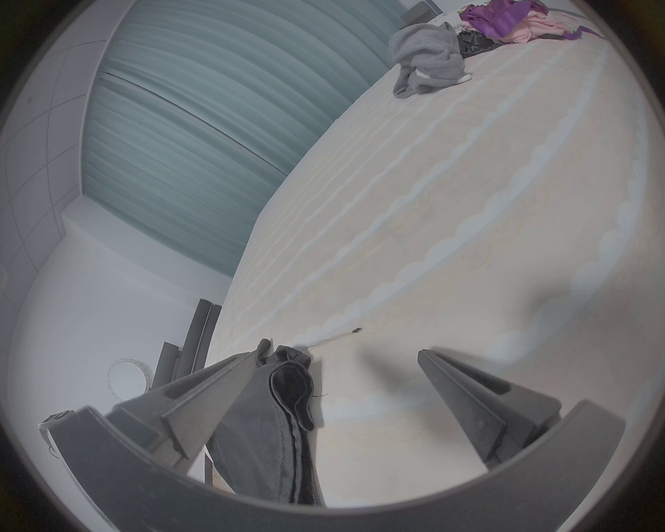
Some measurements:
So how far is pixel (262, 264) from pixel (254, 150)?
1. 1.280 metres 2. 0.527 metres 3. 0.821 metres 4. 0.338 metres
1
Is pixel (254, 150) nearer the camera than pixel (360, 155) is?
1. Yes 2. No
2
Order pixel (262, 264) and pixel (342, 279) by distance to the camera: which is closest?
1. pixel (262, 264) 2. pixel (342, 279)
2
